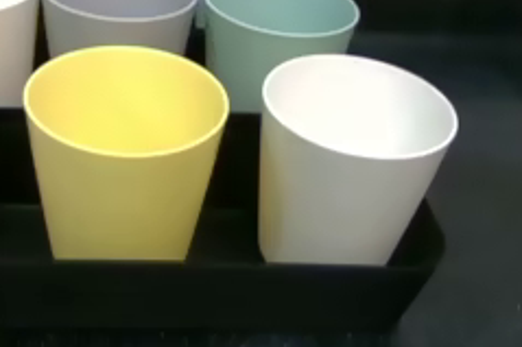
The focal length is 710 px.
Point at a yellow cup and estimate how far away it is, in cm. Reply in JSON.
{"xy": [123, 103], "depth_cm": 31.4}
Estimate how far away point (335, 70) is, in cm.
32.4
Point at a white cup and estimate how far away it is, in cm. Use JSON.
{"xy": [357, 116], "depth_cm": 32.7}
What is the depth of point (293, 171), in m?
0.281
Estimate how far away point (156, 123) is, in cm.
31.6
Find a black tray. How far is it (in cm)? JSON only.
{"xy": [3, 289], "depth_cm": 26.6}
